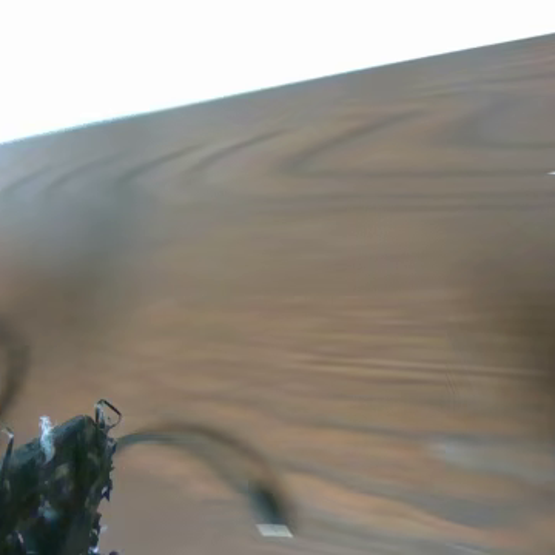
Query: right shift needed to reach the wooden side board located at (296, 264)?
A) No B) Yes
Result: A)
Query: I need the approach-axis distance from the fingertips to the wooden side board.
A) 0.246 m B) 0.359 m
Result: A)
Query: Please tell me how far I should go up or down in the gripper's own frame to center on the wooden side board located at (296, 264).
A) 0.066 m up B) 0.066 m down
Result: B)
